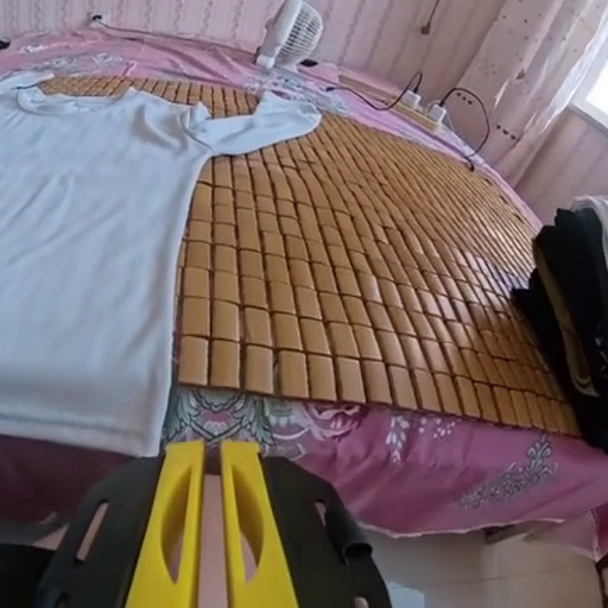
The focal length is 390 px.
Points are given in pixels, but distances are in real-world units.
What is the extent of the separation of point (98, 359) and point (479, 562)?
952 millimetres

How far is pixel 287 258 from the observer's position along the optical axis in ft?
1.180

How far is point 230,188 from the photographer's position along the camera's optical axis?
425 mm

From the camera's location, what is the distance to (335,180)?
1.768 feet

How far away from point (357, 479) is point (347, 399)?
8.2cm

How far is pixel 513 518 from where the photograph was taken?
1.483 ft

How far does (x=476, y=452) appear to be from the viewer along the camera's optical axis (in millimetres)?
315

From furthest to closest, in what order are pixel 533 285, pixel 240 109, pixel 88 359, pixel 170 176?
pixel 240 109
pixel 533 285
pixel 170 176
pixel 88 359

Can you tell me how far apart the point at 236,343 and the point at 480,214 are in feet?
1.974

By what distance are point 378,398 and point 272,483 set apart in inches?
7.68

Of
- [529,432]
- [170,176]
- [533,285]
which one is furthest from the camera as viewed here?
[533,285]

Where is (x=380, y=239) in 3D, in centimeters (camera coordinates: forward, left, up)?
(45.1, -8.5, 7.4)

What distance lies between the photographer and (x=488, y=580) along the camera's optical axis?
0.735m

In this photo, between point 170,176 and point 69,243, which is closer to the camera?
point 69,243

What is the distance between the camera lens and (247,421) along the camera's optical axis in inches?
9.71

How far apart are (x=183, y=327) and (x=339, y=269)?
0.167m

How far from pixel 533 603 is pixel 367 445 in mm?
950

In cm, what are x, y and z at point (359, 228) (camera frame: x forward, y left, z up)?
(45.2, -6.2, 8.6)

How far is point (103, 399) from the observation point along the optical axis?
0.688ft

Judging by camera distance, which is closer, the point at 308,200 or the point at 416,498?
the point at 416,498

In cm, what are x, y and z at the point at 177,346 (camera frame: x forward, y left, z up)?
(24.6, 8.1, -2.5)

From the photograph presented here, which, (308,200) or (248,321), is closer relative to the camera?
(248,321)

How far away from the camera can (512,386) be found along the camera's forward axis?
347 mm
